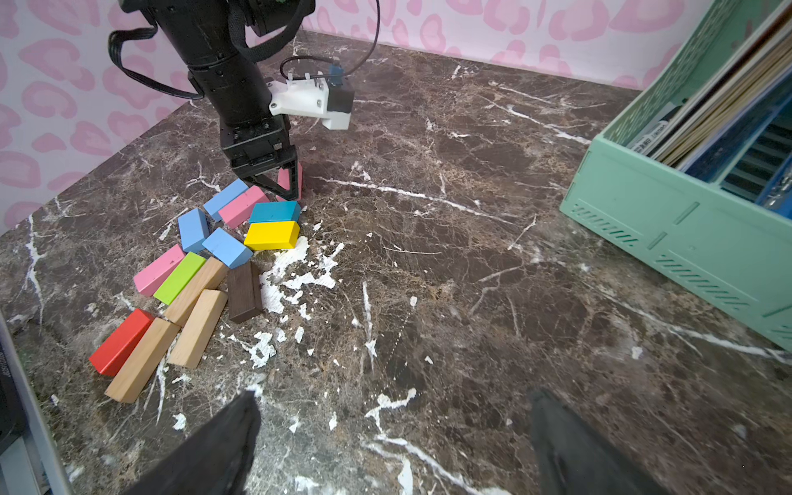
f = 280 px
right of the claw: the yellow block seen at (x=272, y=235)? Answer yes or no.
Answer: No.
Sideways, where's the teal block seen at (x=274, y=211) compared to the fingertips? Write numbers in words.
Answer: Left one hundred fifty-six millimetres.
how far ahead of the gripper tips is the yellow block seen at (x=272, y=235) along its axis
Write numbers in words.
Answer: Two hundred forty-five millimetres.
